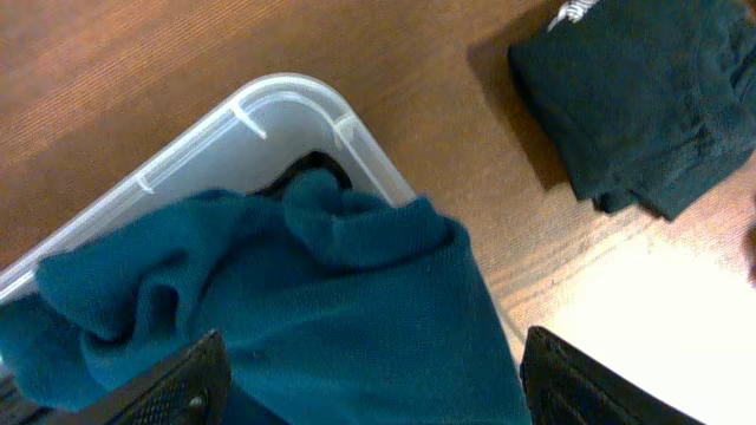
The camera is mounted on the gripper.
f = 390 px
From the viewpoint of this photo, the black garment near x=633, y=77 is 239 millimetres away.
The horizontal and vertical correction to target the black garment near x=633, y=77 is 161 millimetres to the right and 44 millimetres up.
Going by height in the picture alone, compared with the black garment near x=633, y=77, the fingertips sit lower.
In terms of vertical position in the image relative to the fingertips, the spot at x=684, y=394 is further down.
